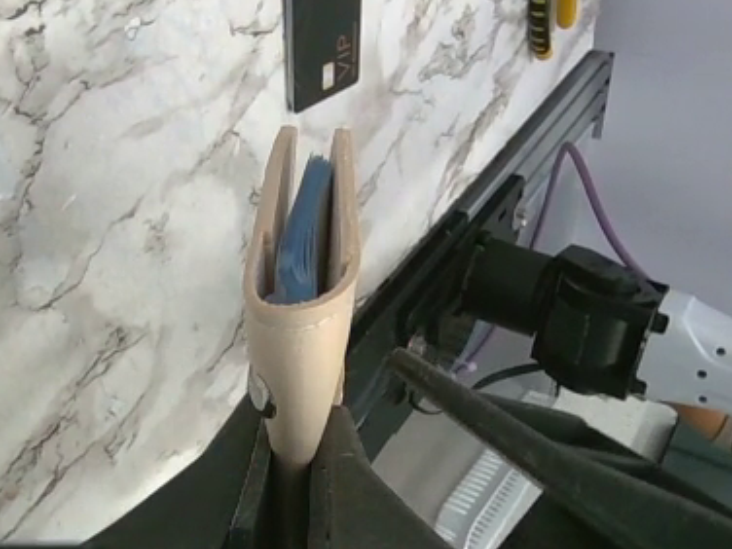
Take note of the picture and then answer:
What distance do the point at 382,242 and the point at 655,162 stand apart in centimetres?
45.0

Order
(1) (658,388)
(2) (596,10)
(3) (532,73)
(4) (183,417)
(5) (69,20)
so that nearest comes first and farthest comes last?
1. (5) (69,20)
2. (4) (183,417)
3. (1) (658,388)
4. (3) (532,73)
5. (2) (596,10)

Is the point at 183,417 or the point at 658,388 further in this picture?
the point at 658,388

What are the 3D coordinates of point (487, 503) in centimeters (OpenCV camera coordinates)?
(12.3, 23.2, 76.8)

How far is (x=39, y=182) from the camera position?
0.753 feet

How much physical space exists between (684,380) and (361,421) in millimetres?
209

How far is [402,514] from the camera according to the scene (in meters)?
0.088

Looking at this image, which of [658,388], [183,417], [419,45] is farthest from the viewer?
[658,388]

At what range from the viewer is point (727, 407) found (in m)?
0.485

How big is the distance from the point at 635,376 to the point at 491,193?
18.2 cm

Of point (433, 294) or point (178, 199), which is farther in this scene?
point (433, 294)

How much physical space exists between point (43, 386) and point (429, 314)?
328 millimetres

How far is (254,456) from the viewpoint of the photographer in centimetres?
10.6

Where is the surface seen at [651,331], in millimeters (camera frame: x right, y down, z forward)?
(182, 37, 496)

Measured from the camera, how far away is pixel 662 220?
829 millimetres

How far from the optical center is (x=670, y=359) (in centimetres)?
49.3

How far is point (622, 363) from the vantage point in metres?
0.509

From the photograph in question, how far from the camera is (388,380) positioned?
53.0cm

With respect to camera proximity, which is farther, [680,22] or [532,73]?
[680,22]

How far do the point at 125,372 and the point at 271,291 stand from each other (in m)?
0.198

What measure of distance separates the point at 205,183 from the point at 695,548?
213mm

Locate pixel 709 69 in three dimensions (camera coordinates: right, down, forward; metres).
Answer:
(0.309, -0.184, 0.715)

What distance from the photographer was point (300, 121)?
344 millimetres
